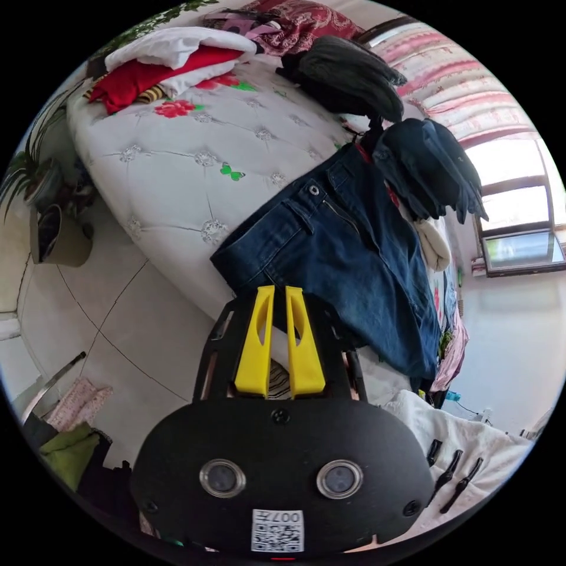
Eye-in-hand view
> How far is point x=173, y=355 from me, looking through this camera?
834 mm
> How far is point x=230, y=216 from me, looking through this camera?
203 mm
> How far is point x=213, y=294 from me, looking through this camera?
205 mm
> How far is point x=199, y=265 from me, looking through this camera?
188 mm
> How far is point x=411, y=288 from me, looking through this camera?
426 mm
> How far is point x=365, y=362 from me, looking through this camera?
310 mm
